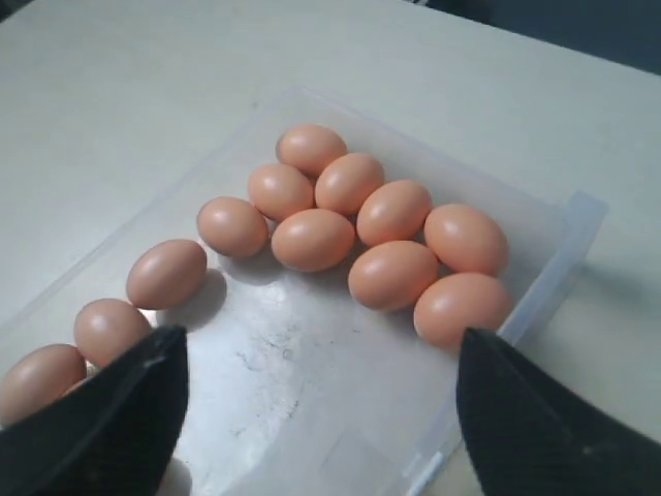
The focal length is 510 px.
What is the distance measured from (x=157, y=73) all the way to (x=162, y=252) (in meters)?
0.260

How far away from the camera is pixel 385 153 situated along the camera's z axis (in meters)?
0.384

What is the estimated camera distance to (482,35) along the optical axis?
475mm

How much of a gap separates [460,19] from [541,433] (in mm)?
481

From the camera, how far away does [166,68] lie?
0.528 meters

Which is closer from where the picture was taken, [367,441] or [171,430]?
[171,430]

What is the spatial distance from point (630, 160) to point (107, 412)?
399mm

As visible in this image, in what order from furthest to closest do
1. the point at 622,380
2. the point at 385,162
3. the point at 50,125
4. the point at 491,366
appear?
the point at 50,125 > the point at 385,162 > the point at 622,380 > the point at 491,366

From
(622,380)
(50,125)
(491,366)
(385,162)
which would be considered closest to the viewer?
(491,366)

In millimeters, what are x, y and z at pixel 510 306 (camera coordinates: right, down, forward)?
(100, 44, 283)

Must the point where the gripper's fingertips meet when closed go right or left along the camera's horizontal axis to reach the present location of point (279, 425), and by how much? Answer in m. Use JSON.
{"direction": "left", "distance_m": 0.030}

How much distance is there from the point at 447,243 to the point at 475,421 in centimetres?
21.1

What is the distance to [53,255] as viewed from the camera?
0.419 metres

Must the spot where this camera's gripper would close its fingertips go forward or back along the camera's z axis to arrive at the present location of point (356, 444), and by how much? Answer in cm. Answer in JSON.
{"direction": "forward", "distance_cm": 18.0}

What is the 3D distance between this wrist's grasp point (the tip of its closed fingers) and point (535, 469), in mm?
51

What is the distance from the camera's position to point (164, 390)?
0.103 meters

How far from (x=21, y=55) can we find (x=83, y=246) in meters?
0.308

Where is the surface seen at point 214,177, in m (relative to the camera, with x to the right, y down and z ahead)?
(-0.098, -0.042, 0.434)

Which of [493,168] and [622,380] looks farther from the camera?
[493,168]

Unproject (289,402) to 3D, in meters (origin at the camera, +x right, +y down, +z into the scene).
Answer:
(-0.025, 0.110, 0.319)

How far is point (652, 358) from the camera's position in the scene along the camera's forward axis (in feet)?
0.993

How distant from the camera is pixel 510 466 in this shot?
0.093 m

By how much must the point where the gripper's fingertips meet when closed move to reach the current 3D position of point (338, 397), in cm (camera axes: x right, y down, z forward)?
(0.6, 7.4, 19.6)

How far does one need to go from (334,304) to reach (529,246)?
0.134m

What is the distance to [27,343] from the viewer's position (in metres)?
0.328

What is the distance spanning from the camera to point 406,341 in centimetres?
32.7

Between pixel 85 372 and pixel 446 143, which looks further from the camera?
pixel 446 143
